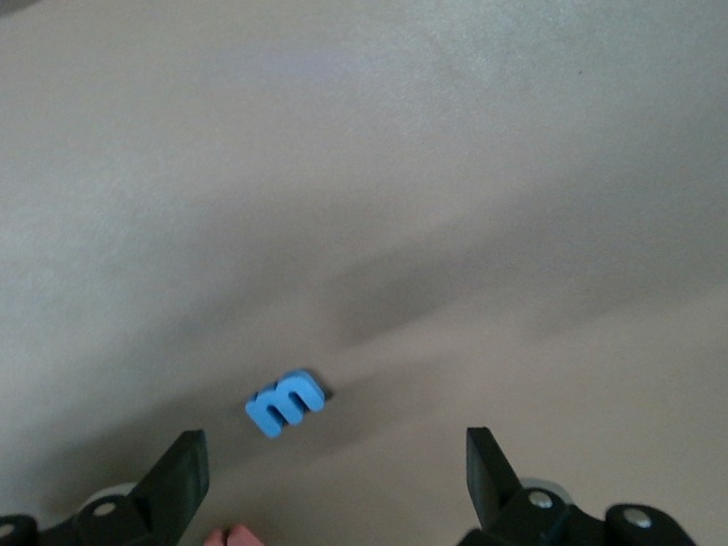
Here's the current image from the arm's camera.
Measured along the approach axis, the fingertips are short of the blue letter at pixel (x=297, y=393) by 6 cm.
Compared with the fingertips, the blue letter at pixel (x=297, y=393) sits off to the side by 2 cm to the left.
